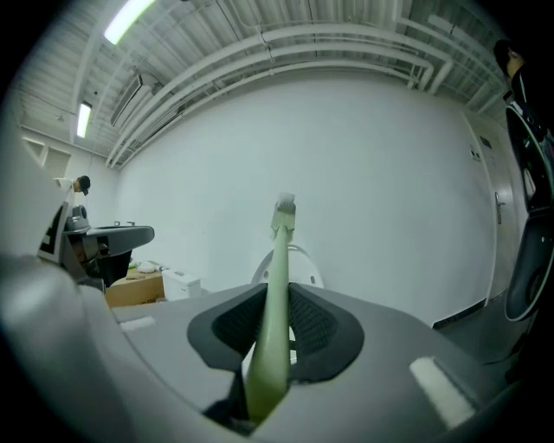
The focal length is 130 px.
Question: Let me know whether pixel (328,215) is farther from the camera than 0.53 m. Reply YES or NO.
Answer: YES.

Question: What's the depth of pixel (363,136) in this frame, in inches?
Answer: Somewhere near 28.0 in.

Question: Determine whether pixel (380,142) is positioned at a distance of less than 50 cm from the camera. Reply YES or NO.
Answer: NO.

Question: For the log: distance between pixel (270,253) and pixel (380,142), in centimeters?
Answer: Close to 102.0 cm.

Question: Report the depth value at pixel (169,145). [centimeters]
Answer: Around 129.6 cm.

